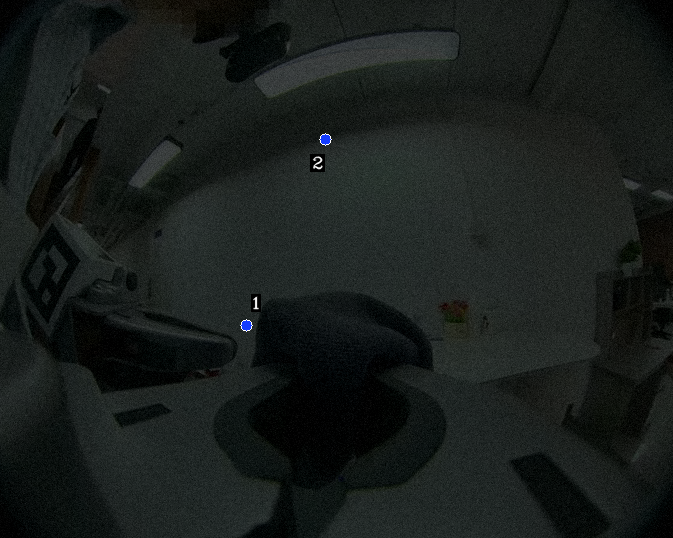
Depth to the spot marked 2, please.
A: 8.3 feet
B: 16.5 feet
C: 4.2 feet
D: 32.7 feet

C

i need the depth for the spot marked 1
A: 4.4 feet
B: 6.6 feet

A

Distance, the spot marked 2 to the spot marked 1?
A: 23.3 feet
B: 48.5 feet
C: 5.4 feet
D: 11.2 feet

C

